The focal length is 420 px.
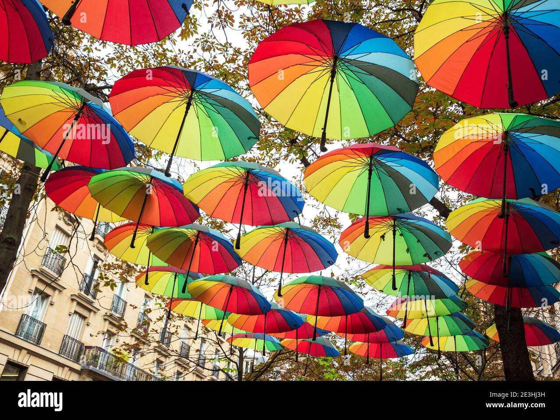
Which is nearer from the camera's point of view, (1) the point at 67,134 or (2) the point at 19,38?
(2) the point at 19,38

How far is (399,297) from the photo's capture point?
9.93 m

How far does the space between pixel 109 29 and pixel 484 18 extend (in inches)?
157

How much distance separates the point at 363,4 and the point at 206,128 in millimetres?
6066

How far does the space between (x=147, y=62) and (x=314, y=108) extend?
259 inches

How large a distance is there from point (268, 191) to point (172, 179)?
1.66 meters

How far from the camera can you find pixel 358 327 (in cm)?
1052

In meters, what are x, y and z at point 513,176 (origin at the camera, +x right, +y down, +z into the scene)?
(3.30, -0.47, 5.90)

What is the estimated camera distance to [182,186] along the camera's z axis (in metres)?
7.44

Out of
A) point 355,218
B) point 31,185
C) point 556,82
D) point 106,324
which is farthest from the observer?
point 106,324

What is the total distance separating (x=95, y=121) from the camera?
6401 millimetres

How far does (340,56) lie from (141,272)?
8626mm

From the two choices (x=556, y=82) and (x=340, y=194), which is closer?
(x=556, y=82)

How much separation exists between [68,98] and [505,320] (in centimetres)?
900

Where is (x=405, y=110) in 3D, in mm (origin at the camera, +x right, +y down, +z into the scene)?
(1582, -1258, 5287)

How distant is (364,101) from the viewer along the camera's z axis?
210 inches

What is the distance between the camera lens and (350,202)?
23.2 ft

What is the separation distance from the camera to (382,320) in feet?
34.1

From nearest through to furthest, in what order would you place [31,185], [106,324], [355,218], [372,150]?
1. [372,150]
2. [31,185]
3. [355,218]
4. [106,324]

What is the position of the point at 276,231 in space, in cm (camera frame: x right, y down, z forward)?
(-8, 43, 848)

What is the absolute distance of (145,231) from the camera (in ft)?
28.8

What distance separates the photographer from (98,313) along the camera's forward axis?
23.5m

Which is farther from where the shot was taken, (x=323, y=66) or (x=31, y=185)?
(x=31, y=185)
